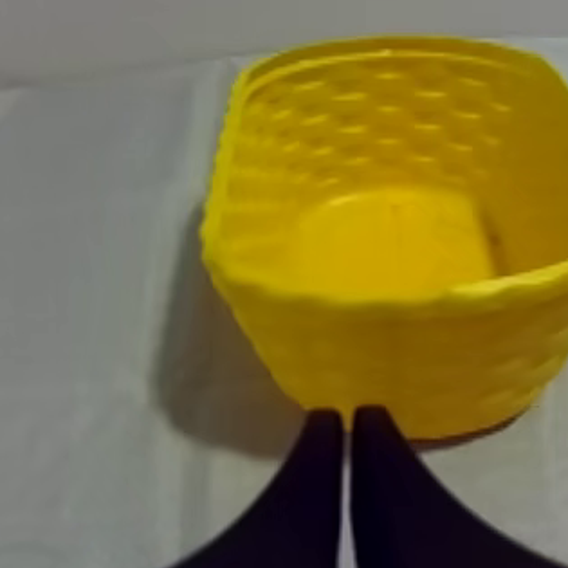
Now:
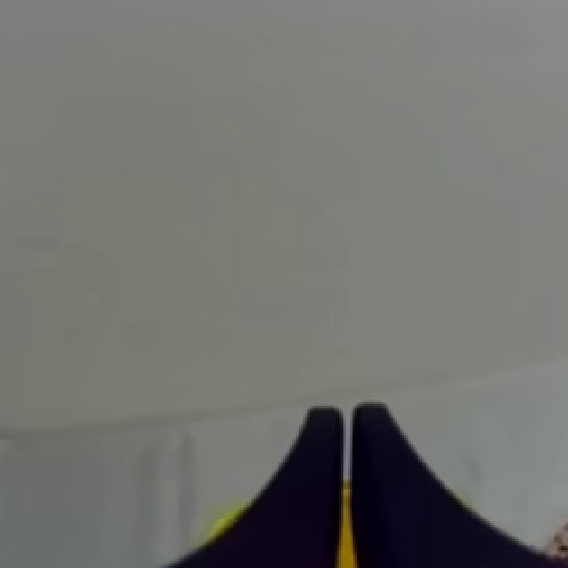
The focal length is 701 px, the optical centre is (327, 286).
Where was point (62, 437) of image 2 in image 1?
[85, 80]
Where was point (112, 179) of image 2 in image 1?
out of view
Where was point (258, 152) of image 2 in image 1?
out of view
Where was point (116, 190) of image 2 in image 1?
out of view
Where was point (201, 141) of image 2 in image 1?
out of view
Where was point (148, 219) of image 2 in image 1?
out of view
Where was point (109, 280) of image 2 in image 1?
out of view
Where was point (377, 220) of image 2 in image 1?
out of view
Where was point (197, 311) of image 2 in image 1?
out of view
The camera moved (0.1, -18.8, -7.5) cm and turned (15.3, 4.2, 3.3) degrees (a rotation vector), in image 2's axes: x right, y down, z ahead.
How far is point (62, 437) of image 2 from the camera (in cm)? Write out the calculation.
In image 1: (85, 80)
Lens distortion: too large to triangulate
Depth ~ 74.6 cm
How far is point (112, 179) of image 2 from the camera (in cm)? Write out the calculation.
In image 1: out of view, so can't triangulate
Depth ~ 64.8 cm
